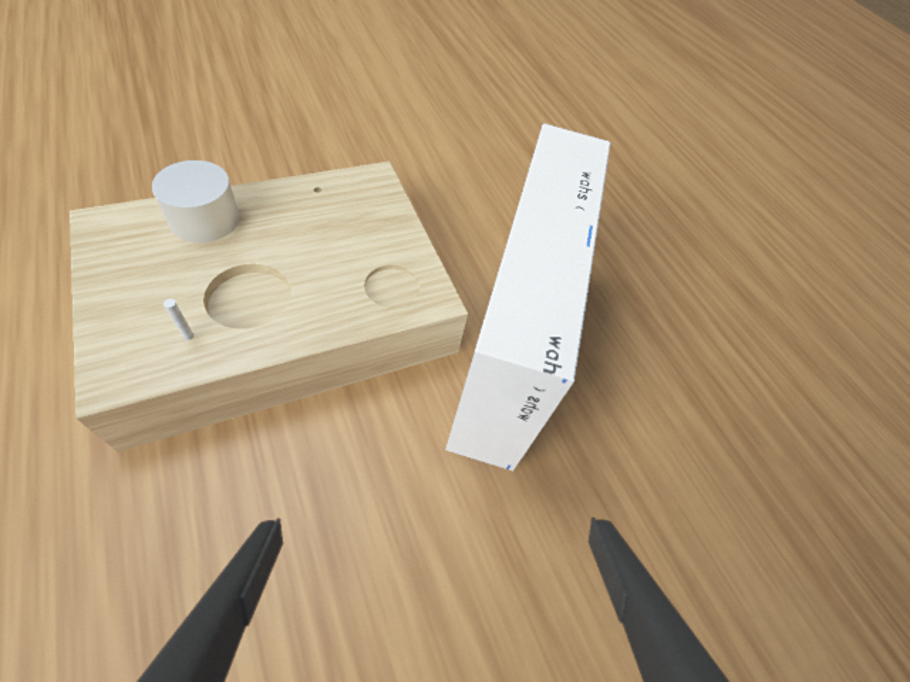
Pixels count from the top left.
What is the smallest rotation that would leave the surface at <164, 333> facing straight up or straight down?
Approx. 0 degrees
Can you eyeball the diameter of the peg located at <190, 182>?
Approx. 0.04m
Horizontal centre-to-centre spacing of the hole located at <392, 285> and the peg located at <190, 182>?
Approx. 0.12m
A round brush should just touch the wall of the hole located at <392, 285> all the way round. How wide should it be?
Approx. 0.03m
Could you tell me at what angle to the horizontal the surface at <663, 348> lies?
Approx. 0 degrees
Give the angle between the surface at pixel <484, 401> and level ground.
Approx. 90 degrees
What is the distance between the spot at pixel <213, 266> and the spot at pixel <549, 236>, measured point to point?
Approx. 0.19m
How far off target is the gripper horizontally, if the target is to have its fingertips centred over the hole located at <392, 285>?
Approx. 0.16m
